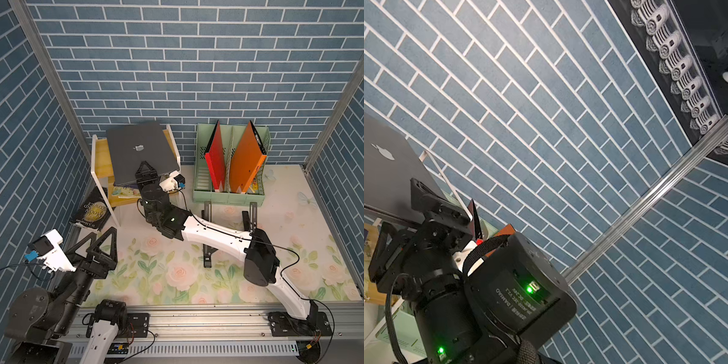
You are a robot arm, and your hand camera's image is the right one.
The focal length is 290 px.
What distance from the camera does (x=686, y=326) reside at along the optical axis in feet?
2.871

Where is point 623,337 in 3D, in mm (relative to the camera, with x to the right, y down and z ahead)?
(214, 434, 935)

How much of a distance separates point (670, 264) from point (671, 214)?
0.152 m

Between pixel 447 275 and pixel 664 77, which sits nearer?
pixel 447 275

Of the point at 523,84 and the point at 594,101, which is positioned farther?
the point at 594,101

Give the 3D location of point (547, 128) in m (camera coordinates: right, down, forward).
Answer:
(-0.008, -0.130, 0.822)

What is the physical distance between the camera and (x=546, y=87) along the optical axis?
765 millimetres

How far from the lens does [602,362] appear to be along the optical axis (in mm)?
926

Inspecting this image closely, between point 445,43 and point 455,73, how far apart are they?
0.060 m

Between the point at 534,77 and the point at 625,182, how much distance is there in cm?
47.9

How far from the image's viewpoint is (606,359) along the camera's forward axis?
0.924m

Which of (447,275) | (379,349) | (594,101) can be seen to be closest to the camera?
(447,275)

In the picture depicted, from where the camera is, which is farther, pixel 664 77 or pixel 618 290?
pixel 618 290

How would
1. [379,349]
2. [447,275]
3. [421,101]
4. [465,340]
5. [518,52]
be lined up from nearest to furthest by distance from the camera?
[465,340] < [447,275] < [379,349] < [421,101] < [518,52]

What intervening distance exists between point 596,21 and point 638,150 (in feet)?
1.311

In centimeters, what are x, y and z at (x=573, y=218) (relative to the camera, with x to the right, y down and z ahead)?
(7.7, 11.9, 102.7)

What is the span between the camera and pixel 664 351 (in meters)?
0.866

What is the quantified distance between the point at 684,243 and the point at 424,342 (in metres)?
0.931

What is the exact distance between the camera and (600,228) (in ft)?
3.646

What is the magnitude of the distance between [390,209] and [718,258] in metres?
0.916

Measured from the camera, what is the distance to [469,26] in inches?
23.98

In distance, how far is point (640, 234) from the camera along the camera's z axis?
107.0 cm

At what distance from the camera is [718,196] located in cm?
101.2
